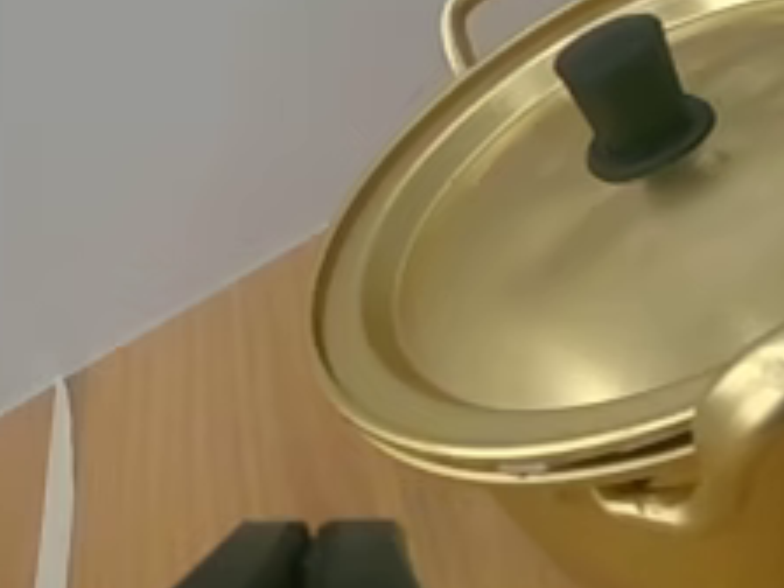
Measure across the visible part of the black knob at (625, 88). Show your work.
Physical span ≈ 3.0 cm
Edges: (596, 30), (663, 165)
Span in pixels = √((663 - 596)² + (165 - 30)²) = 151 px
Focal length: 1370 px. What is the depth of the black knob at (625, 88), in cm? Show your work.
Distance from the camera = focal length × physical span / span in pixels = 1370 × 3.0 / 151 = 27.2 cm
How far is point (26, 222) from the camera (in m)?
0.481
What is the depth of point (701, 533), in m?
0.238
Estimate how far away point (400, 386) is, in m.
0.265
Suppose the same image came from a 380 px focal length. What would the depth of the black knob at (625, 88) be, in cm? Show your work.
Distance from the camera = focal length × physical span / span in pixels = 380 × 3.0 / 151 = 7.5 cm
